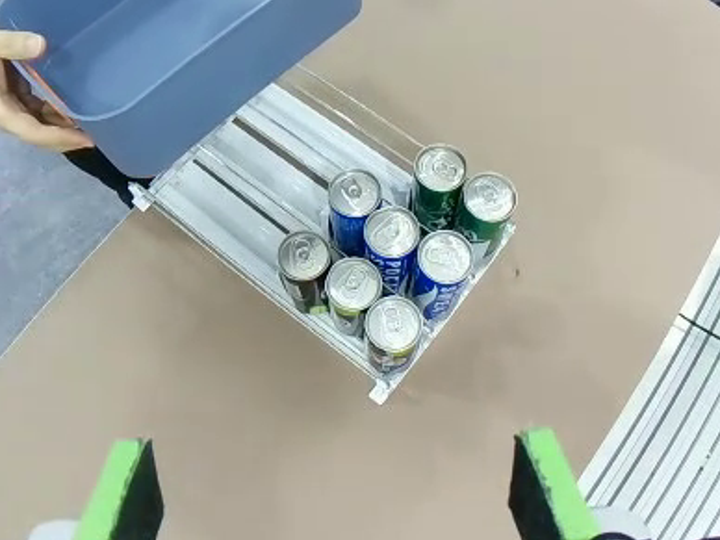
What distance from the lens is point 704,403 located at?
82.3 centimetres

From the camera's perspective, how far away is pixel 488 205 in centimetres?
61.6

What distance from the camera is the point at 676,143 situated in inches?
31.37

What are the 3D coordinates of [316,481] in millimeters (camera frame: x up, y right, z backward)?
(-220, -44, -671)

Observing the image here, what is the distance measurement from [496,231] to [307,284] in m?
0.191

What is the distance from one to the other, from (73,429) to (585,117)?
2.378 ft

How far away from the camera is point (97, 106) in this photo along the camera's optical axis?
0.531 meters

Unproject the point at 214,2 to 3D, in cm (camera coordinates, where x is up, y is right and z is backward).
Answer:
(24.5, -13.3, -57.0)

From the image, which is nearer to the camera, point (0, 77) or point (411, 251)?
point (0, 77)

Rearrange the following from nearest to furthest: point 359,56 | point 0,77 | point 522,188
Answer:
1. point 0,77
2. point 522,188
3. point 359,56

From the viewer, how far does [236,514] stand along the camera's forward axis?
25.97 inches

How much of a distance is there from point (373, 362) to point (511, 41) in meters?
0.472

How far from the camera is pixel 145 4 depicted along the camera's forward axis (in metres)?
0.566

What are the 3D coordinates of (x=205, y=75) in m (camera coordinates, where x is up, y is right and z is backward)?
(0.140, -0.111, -0.457)

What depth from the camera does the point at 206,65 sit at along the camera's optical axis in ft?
1.476

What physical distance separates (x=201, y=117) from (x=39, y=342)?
1.292 ft

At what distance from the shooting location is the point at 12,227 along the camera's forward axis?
1.732 metres

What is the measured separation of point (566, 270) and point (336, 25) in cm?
38.6

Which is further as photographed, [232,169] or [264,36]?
[232,169]

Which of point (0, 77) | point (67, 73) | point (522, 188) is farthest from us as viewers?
point (522, 188)

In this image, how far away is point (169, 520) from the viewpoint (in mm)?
657

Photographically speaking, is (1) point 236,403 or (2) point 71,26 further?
(1) point 236,403

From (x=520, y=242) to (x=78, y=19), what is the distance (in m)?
0.527
